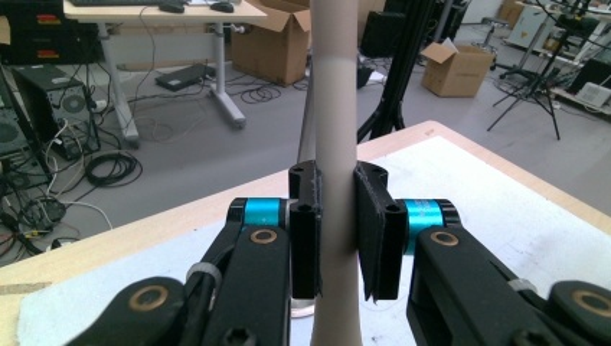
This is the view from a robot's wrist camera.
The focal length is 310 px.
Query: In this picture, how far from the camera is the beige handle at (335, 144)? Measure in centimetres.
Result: I'd say 9.9 cm.
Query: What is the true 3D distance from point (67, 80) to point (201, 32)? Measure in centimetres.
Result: My estimate is 74.5 cm.
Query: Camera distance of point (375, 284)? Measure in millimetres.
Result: Depth: 82 mm.
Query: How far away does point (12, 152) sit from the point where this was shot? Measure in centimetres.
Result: Maybe 121.5 cm.
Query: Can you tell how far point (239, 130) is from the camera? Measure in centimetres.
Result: It's roughly 186.2 cm from the lens.
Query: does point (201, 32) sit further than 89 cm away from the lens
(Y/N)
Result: Y
